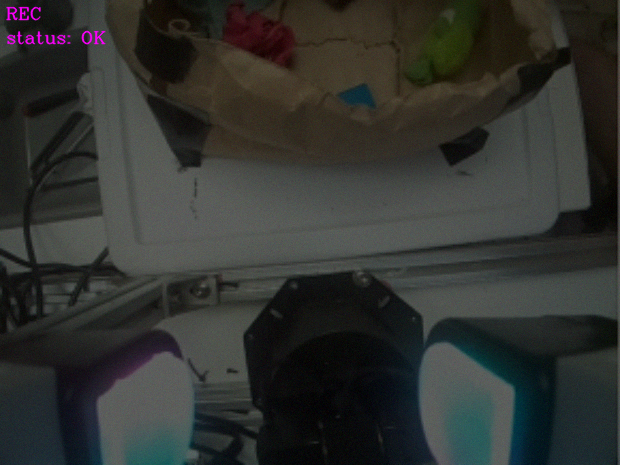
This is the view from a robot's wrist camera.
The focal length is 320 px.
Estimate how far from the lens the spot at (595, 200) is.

Its depth is about 26.6 cm.

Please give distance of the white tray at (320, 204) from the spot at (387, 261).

7.5 cm

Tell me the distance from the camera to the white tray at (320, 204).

The white tray at (320, 204) sits about 27.6 cm away.

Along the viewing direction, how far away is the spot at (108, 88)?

It's about 27.6 cm away.

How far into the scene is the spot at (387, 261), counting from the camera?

It's roughly 27.3 cm from the lens.

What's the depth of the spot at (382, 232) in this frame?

The camera is 27.1 cm from the spot at (382, 232).

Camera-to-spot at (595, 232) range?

Close to 26.5 cm.

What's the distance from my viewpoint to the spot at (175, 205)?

The camera is 27.9 cm from the spot at (175, 205).

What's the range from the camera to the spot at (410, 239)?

It's about 27.0 cm away.

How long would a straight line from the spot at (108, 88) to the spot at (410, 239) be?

The distance is about 29.8 cm.

